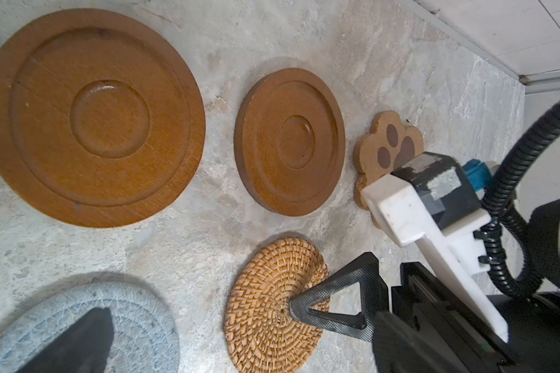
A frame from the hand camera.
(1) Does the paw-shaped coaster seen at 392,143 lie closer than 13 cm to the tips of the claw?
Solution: No
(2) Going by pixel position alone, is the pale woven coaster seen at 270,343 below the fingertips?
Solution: Yes
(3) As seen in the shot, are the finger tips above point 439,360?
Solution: Yes
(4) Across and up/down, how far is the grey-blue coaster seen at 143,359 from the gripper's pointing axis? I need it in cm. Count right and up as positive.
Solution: (-6, -9)
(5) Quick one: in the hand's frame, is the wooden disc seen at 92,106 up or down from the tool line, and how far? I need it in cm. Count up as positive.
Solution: 4
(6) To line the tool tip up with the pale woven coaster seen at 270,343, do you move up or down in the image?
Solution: down
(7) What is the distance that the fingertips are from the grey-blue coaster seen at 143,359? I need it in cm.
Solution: 12
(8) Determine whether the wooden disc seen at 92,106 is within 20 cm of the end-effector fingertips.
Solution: Yes
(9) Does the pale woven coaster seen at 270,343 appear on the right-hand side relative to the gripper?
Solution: Yes
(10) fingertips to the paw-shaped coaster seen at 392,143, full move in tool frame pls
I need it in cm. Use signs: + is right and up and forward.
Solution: (16, -4, 22)
